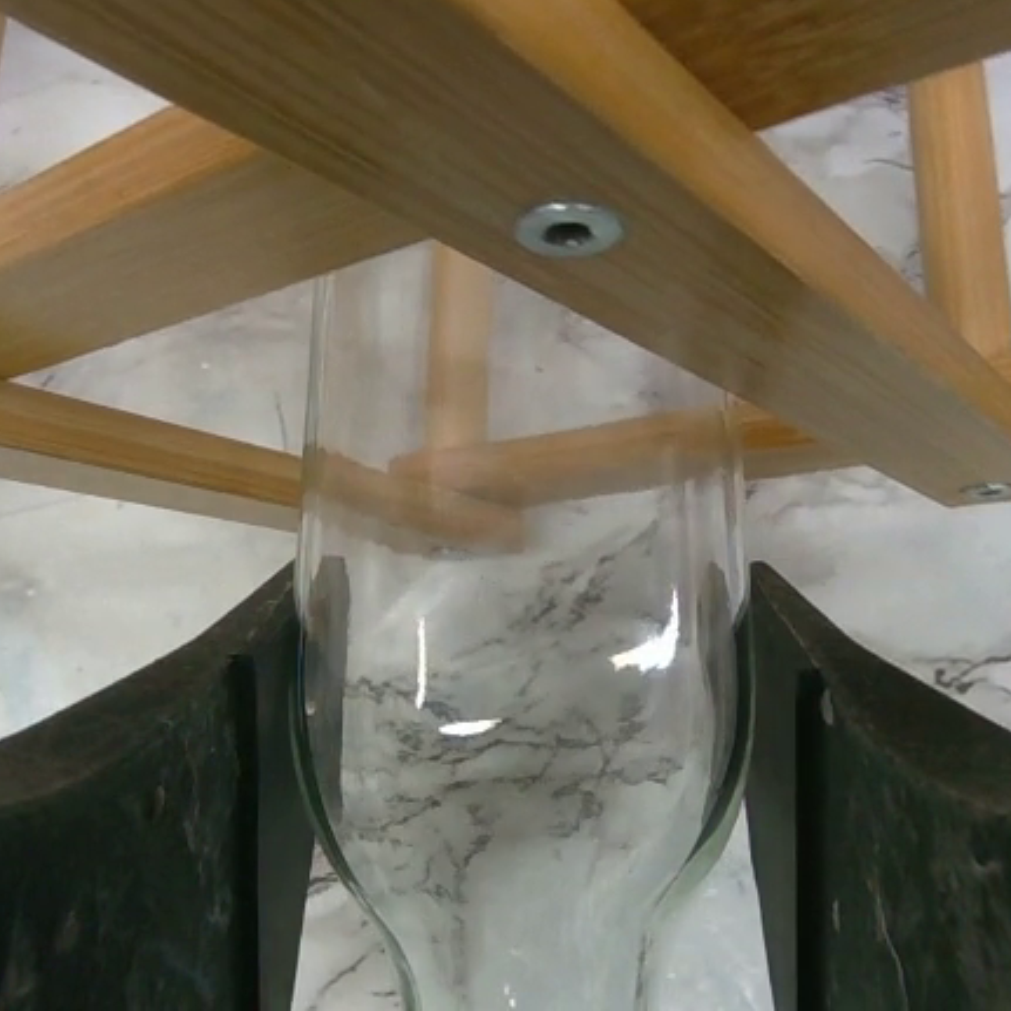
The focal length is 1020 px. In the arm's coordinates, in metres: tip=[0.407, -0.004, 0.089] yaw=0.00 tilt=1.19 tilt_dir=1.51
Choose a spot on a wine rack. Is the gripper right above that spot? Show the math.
Wine rack: at (681, 193)
Spot straight below the gripper: (542, 583)
Offset right in the picture ≈ -0.001 m
Offset up in the picture ≈ 0.011 m
Picture right, in the arm's axes = (cos(yaw), sin(yaw)) = (cos(0.00), sin(0.00)) = (1.000, 0.000)
Picture up, in the arm's axes = (-sin(yaw), cos(yaw)) = (0.000, 1.000)
Move = offset right × picture right + offset up × picture up = -0.001 × (1.000, 0.000) + 0.011 × (0.000, 1.000) = (-0.001, 0.011) m
Target = tip + move = (0.407, -0.004) + (-0.001, 0.011) = (0.406, 0.007) m
Length of the move = √((-0.001)² + 0.011²) = 0.011 m
Lined up (within 0.02 m)? 0.011 < 0.02, so yes
